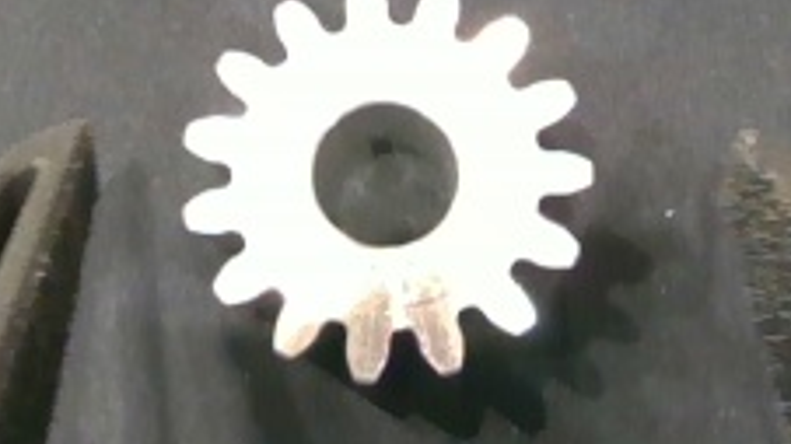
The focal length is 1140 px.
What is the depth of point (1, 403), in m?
0.085
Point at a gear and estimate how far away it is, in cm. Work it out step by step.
Location: (404, 71)
Opposite edges: (220, 185), (591, 171)
Apparent size = sqrt((591 - 220)^2 + (185 - 171)^2) = 371 px
Real size: about 3.8 cm
Depth = focal length * real size / apparent size = 1140 * 3.8 / 371 = 11.7 cm
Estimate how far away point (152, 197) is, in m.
0.143
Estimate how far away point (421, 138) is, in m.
0.122
